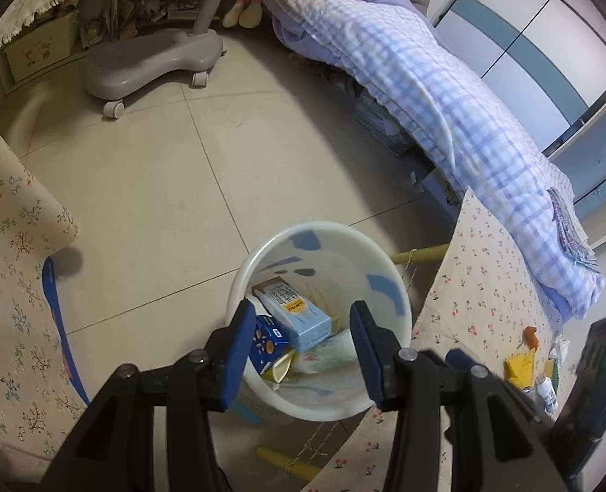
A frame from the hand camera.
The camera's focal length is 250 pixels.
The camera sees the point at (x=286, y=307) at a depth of 30.1 cm.
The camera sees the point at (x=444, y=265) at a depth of 29.3 cm.
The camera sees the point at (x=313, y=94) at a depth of 89.6 cm.
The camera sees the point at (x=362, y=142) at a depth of 86.1 cm.
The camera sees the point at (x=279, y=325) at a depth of 28.9 cm.
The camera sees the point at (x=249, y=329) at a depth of 10.3 cm.
